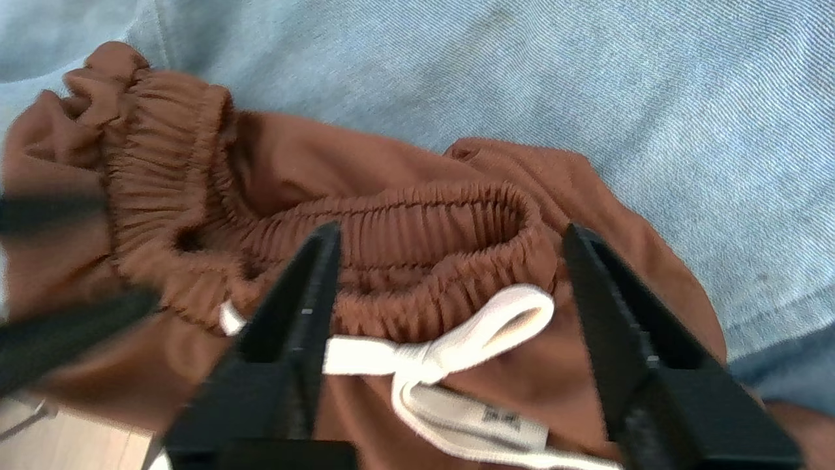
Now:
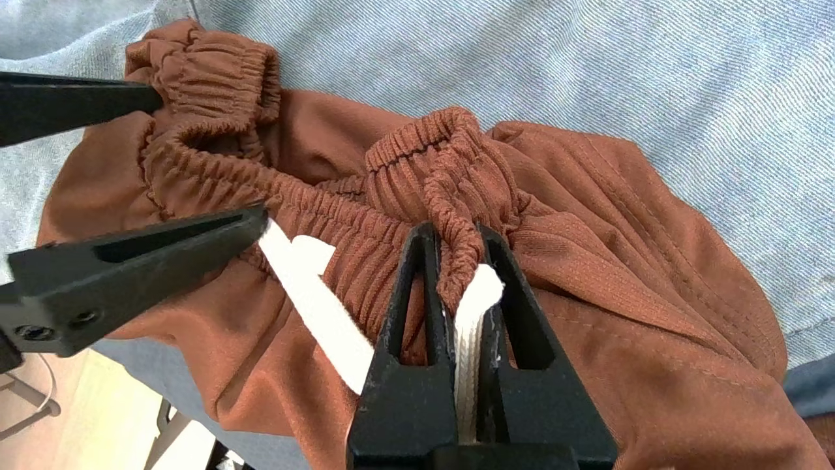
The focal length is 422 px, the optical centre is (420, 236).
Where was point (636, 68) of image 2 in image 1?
[586, 85]
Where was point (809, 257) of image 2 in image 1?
[744, 258]
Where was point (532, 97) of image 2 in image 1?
[491, 113]
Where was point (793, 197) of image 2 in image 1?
[730, 203]
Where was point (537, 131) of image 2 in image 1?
[495, 148]
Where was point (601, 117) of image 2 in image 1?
[555, 131]
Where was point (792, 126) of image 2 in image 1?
[727, 139]
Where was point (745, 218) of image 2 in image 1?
[687, 223]
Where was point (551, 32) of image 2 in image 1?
[505, 52]
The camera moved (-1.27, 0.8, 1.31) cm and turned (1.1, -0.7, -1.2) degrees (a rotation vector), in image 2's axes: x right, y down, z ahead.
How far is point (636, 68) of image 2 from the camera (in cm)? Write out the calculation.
Match in image 1: (586, 85)
Lens distortion: small
Corrected for the turn = (586, 85) rotated by (-1.1, 0.7, 1.2) degrees = (594, 97)
Disparity in x = 594 - 636 = -42 px
Pixels from centre = 594 - 420 = 174 px
Depth = (focal length · move right - pixels from centre · move ahead) / disparity = (422 · (-1.27) - 174 · 1.31) / (-42) = (-535.94 - 227.94) / (-42) = -763.88 / (-42) = 18.2 cm
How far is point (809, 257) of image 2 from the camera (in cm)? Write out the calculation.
Match in image 1: (744, 258)
Lens distortion: small
Corrected for the turn = (744, 258) rotated by (-1.1, 0.7, 1.2) degrees = (752, 273)
Disparity in x = 752 - 809 = -57 px
Pixels from centre = 752 - 420 = 332 px
Depth = (focal length · move right - pixels from centre · move ahead) / disparity = (422 · (-1.27) - 332 · 1.31) / (-57) = (-535.94 - 434.92) / (-57) = -970.86 / (-57) = 17.0 cm
